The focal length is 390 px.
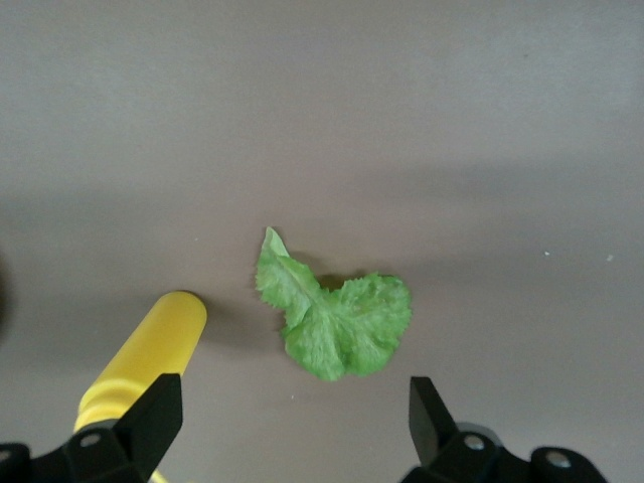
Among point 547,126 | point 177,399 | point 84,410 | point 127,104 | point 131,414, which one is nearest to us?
point 131,414

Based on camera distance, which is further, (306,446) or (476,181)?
(306,446)

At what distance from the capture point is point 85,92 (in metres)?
0.298

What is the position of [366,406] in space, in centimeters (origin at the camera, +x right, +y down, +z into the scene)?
(4.4, 16.9, 40.3)

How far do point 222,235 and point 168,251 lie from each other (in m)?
0.050

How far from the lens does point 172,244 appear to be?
33.7 centimetres

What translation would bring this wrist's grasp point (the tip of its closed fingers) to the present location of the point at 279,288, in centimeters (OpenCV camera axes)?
(-2.9, -2.0, 18.1)

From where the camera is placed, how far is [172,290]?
0.350 m

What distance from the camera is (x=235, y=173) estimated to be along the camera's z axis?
1.064 ft

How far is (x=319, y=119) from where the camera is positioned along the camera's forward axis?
317mm

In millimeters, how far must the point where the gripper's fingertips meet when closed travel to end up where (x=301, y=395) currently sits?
249

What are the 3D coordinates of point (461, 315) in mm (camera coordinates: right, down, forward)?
(134, 71, 380)

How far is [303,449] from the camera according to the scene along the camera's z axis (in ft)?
1.358

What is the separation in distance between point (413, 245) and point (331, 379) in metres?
0.143

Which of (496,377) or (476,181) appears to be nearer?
(476,181)

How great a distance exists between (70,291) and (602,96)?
1.615ft

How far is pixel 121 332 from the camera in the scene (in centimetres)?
35.9

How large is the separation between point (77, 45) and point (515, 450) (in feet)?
1.886

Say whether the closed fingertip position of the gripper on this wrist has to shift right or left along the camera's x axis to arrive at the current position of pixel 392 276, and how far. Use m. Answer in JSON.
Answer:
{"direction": "right", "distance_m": 0.073}

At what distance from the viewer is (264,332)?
370mm

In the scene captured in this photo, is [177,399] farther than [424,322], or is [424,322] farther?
[424,322]

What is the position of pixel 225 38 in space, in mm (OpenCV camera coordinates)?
(-75, -156, 295)

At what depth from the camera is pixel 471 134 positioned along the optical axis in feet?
1.082

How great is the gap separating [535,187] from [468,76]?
117 mm

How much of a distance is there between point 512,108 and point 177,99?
0.902 feet

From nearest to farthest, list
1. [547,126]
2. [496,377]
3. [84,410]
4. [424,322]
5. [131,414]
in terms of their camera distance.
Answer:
1. [131,414]
2. [84,410]
3. [547,126]
4. [424,322]
5. [496,377]

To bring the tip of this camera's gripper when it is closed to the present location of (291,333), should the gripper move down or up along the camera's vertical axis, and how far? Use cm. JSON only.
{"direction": "down", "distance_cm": 2.3}
